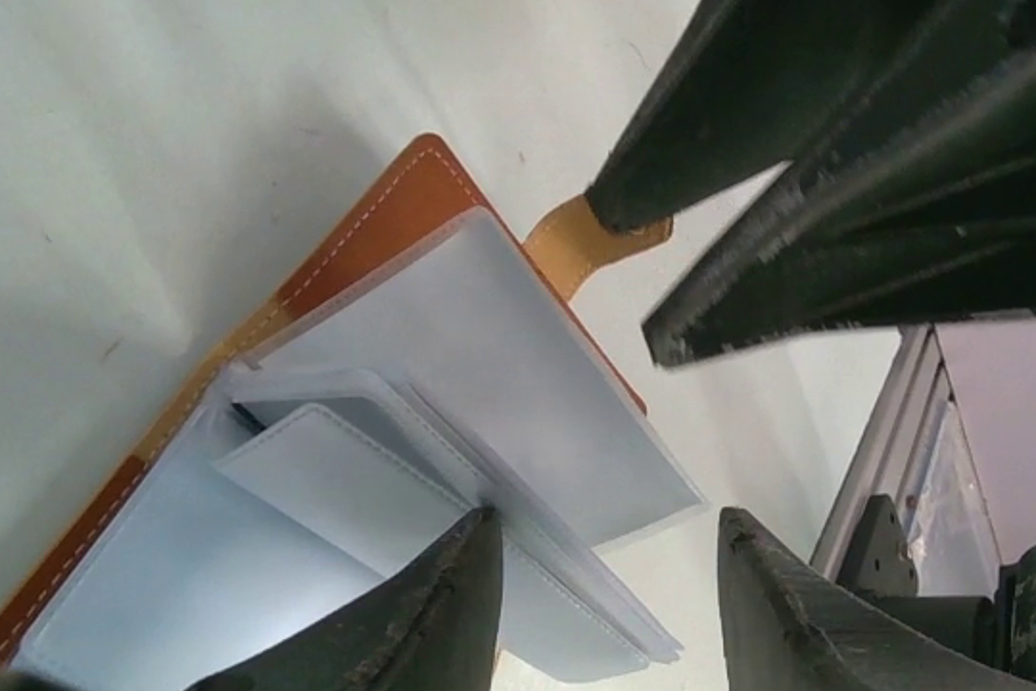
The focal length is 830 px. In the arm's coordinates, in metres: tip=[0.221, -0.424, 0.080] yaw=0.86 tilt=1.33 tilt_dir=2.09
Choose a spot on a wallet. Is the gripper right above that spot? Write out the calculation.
Wallet: at (411, 396)
Where the gripper would land: (566, 530)
Error right in the image ~ -0.034 m
Error up in the image ~ 0.018 m
Image right, in the arm's axes = (cos(yaw), sin(yaw)) = (cos(0.86), sin(0.86)) = (0.652, 0.758)
Image up, in the arm's axes = (-sin(yaw), cos(yaw)) = (-0.758, 0.652)
Move = error right * image right + error up * image up = -0.034 * (0.652, 0.758) + 0.018 * (-0.758, 0.652) = (-0.036, -0.014) m
New position = tip + move = (0.221, -0.424) + (-0.036, -0.014) = (0.185, -0.438) m
Distance to move = sqrt((-0.036)**2 + (-0.014)**2) = 0.039 m
Lined up (within 0.02 m)? 0.039 >= 0.02, so no
